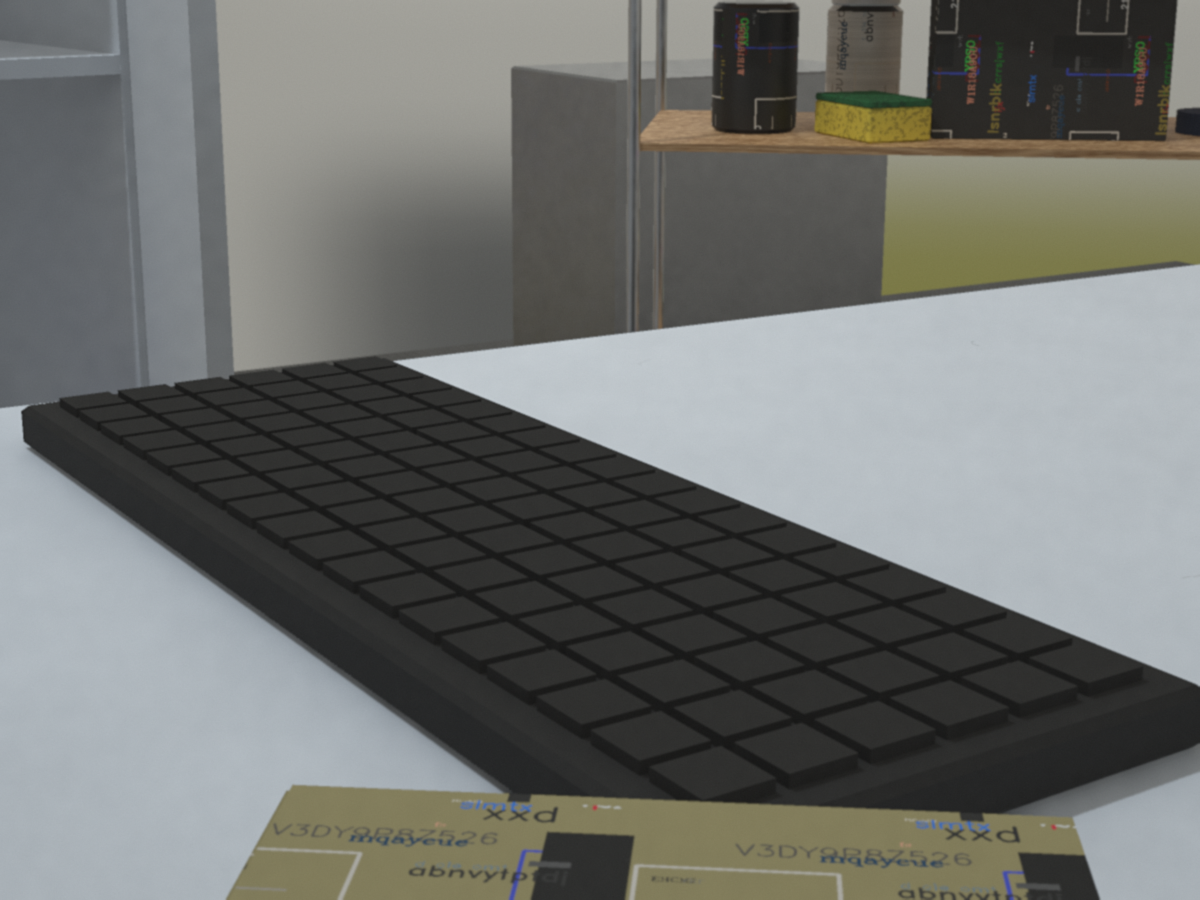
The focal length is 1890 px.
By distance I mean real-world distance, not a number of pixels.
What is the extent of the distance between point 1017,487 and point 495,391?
200 millimetres

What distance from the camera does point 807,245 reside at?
3126 millimetres

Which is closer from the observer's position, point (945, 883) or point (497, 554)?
point (945, 883)

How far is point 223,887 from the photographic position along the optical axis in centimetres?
32.8

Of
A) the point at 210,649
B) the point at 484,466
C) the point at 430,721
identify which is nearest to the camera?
the point at 430,721

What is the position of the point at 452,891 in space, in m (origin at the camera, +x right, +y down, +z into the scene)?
(-0.020, 0.060, 0.259)

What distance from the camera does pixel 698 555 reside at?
449 mm

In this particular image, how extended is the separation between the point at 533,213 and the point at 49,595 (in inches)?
106.94

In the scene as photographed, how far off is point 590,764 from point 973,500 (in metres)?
0.24

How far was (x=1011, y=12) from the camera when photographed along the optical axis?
1.57 metres

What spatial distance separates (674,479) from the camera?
51.0 centimetres

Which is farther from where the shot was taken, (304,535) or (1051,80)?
(1051,80)

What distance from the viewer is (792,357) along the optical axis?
2.402ft

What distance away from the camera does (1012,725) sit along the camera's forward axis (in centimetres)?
36.1

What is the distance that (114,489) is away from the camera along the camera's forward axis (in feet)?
1.75

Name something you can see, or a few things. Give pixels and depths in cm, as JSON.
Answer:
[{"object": "keyboard", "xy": [603, 603], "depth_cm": 41.7}]

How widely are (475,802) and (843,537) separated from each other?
24.9 cm

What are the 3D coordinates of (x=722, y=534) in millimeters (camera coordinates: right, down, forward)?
(30, 21, 464)
